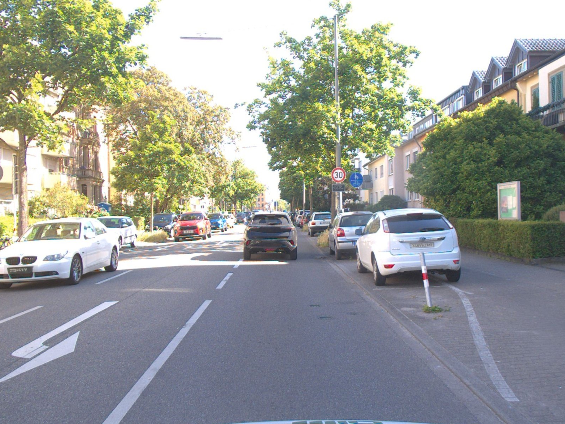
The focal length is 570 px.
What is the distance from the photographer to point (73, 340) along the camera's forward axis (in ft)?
23.2

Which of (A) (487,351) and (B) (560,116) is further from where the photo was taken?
(B) (560,116)

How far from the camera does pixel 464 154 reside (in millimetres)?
19921

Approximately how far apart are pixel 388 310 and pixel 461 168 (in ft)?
41.2

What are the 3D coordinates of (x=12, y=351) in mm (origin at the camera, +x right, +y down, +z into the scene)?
(-3072, 1514, 6652)

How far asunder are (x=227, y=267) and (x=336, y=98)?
13.1 m

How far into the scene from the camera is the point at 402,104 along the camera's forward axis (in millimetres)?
23874

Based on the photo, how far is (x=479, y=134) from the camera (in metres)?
20.0

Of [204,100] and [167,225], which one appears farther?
[204,100]

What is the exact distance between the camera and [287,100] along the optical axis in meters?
24.8

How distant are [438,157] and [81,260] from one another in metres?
14.2

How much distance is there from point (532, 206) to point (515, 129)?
107 inches

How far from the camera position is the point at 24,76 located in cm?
1628

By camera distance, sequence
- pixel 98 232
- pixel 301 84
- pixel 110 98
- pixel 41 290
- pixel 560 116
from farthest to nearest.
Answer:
1. pixel 301 84
2. pixel 560 116
3. pixel 110 98
4. pixel 98 232
5. pixel 41 290

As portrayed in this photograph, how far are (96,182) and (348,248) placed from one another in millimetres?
44790

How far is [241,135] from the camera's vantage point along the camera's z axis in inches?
2364

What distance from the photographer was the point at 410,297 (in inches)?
381

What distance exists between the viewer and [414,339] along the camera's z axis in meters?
6.69

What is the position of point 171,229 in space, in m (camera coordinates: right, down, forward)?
(-7.54, 1.12, 39.05)

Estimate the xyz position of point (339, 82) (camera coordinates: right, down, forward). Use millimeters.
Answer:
(2339, -4998, 23089)

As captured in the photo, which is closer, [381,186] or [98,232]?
[98,232]

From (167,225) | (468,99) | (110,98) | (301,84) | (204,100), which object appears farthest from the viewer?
(204,100)

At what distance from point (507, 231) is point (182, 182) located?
36541 millimetres
